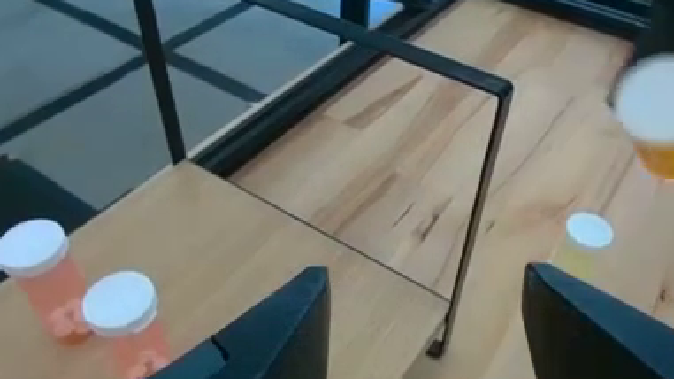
Input: Distance from the rail at pixel (x=315, y=18) to the point at (x=276, y=84)?
A. 0.8 m
B. 1.2 m
C. 1.8 m
Output: C.
Input: How much distance lies between the point at (x=565, y=128) and the point at (x=225, y=34), point to point?
A. 2.0 m
B. 3.5 m
Output: A.
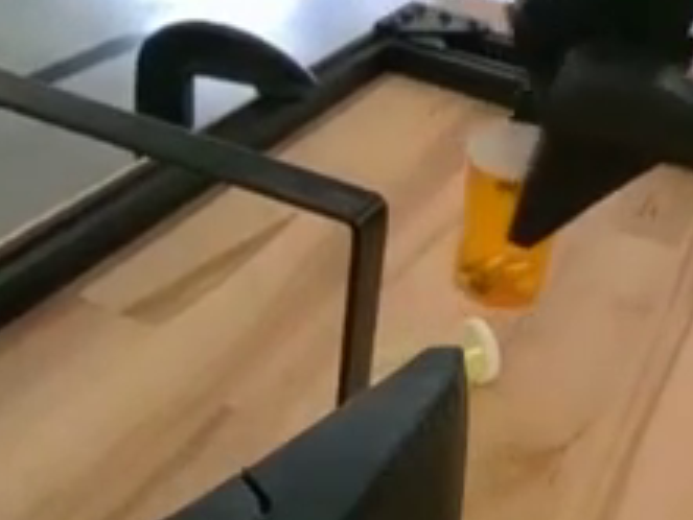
Input: Distance from the point at (x=622, y=95) to the orange bottle at pixel (x=497, y=227)? No need to be exact.
Output: 0.1 m
Input: How much distance lies between the point at (x=236, y=23) and the point at (x=537, y=180), point to point?
A. 1.3 m
B. 2.6 m
C. 5.1 m
D. 0.7 m
Output: B.
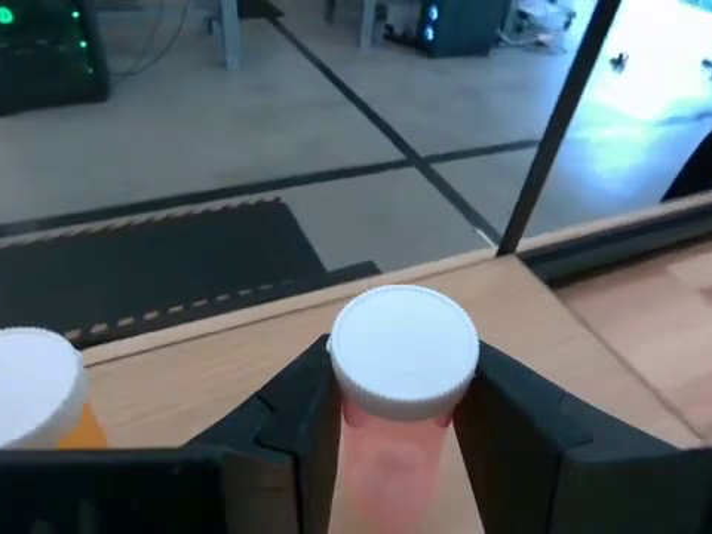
Input: Distance from the point at (x=123, y=292) to the pinkish bottle at pixel (x=399, y=356)?
A. 3.3 m
B. 1.5 m
Output: B.
Input: How much distance lies between the point at (x=378, y=248) and the point at (x=669, y=40), point to point?
A. 2.1 m
B. 1.2 m
C. 3.6 m
Output: C.
